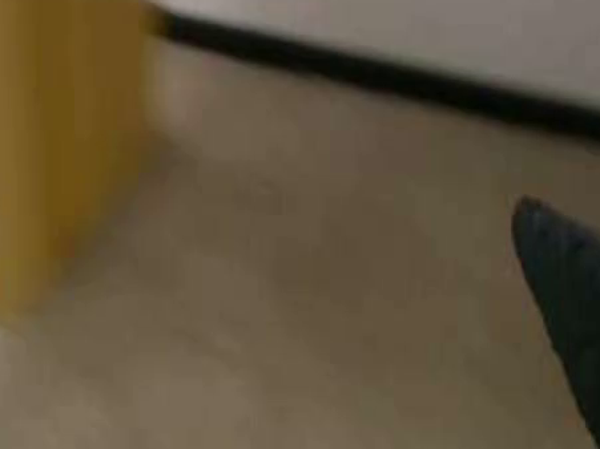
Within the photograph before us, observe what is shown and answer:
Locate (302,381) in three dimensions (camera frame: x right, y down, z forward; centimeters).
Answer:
(0.0, 12.4, 68.3)

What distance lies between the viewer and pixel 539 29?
1.016m

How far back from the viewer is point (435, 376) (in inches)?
27.88

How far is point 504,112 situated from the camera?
3.517 ft

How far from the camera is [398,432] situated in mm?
651

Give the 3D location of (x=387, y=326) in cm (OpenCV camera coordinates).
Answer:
(9.5, 8.7, 75.5)

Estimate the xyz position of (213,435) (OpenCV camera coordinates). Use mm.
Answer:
(-85, 153, 621)

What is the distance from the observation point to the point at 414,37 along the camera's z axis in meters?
1.062

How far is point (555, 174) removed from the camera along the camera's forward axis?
100.7 cm

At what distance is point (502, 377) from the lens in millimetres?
721

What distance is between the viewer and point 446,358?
2.392 ft

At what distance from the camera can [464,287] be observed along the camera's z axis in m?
0.815
